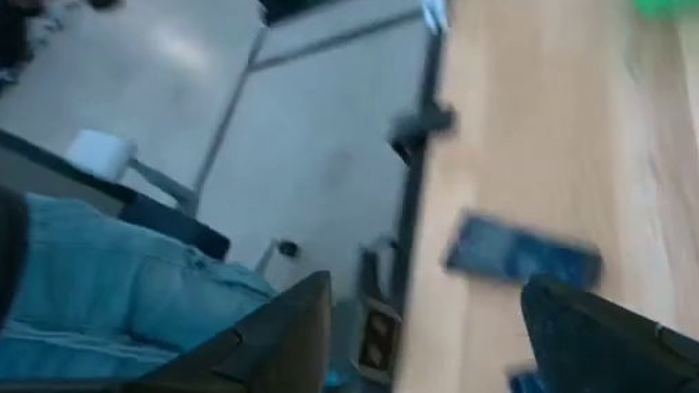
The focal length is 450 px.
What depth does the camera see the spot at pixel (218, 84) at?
Somewhere near 244.4 centimetres.
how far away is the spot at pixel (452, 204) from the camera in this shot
It's about 33.6 centimetres away.
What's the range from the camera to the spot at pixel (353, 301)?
28.1 centimetres.
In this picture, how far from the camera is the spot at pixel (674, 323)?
22.1 centimetres or so.
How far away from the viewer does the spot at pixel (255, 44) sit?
It's about 243.9 centimetres away.
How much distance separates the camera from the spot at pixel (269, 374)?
That's 6.5 centimetres.
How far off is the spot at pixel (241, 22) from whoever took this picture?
Somewhere near 266.9 centimetres.
